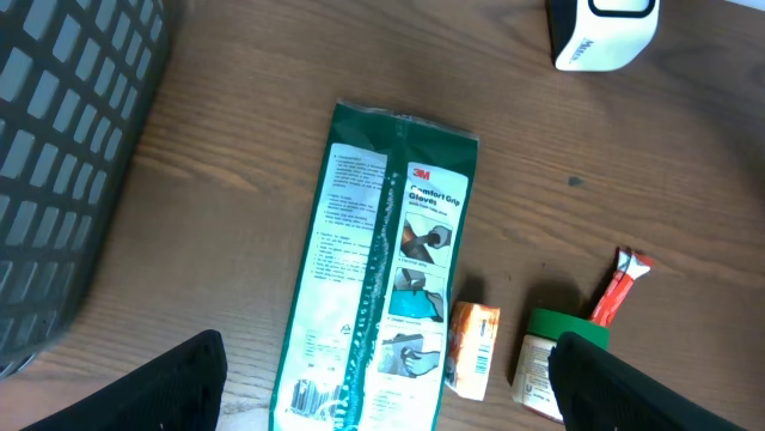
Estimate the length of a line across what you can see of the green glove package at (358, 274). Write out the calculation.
Real size ~ 13.1 cm
Edge pixels: (301, 265), (449, 290)
Size in pixels = sqrt((449 - 301)**2 + (290 - 265)**2) = 150 px
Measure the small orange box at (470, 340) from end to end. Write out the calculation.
Real size ~ 7.5 cm
Edge pixels: (460, 396), (478, 304)
Size in pixels = sqrt((478 - 460)**2 + (396 - 304)**2) = 94 px
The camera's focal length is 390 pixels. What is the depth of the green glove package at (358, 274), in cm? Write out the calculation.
Distance = focal length * real size / size in pixels = 390 * 13.1 / 150 = 34.1 cm
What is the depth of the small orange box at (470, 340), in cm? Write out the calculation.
Distance = focal length * real size / size in pixels = 390 * 7.5 / 94 = 31.1 cm
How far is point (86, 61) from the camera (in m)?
0.24
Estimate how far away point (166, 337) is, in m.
0.34
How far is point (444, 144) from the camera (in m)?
0.36
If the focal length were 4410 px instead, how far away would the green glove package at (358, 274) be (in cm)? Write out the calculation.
Distance = focal length * real size / size in pixels = 4410 * 13.1 / 150 = 385.1 cm
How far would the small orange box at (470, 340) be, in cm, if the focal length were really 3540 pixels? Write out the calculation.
Distance = focal length * real size / size in pixels = 3540 * 7.5 / 94 = 282.4 cm
